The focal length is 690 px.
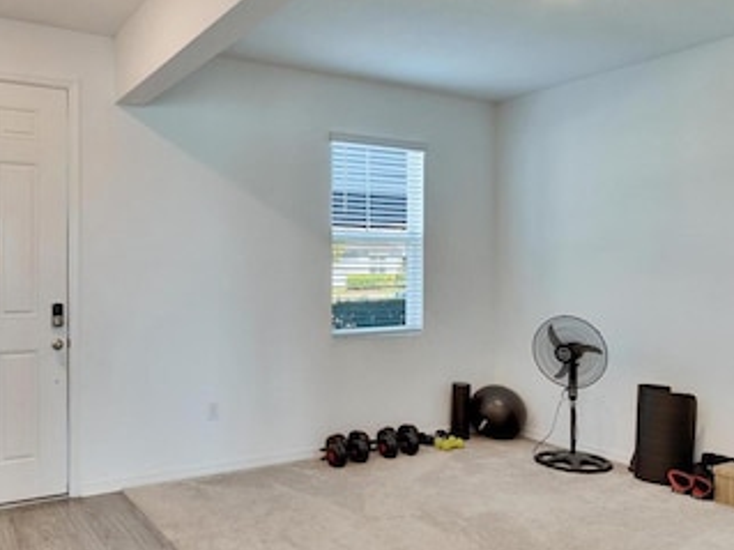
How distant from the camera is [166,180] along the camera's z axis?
4.06 m

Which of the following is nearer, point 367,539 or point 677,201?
point 367,539

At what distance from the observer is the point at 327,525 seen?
3.47 m

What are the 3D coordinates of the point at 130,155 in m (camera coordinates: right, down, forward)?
(-1.41, -0.71, 3.92)

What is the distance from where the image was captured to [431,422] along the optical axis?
5.36 m

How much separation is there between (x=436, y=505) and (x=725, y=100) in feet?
9.51

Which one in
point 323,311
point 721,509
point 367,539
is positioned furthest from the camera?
point 323,311

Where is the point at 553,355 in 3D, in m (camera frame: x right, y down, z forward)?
(1.24, 0.55, 4.91)

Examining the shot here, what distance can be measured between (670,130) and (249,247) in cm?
276

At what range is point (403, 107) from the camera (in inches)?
206

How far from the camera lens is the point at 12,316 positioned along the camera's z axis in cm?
354

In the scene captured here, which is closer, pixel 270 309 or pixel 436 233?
pixel 270 309

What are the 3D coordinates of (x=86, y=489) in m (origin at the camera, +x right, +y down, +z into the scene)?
(-1.61, 1.23, 3.73)

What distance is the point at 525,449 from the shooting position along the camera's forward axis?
514 cm

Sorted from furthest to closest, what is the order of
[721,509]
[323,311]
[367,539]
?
[323,311]
[721,509]
[367,539]

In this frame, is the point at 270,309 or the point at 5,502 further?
the point at 270,309

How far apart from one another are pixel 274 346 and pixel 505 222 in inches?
89.4

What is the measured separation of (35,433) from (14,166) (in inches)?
58.4

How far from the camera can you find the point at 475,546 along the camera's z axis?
3.31m

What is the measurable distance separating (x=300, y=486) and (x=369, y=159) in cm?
237

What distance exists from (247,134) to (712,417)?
3.33 metres

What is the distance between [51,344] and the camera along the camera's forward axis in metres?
3.65

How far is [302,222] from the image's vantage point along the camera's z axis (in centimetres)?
468
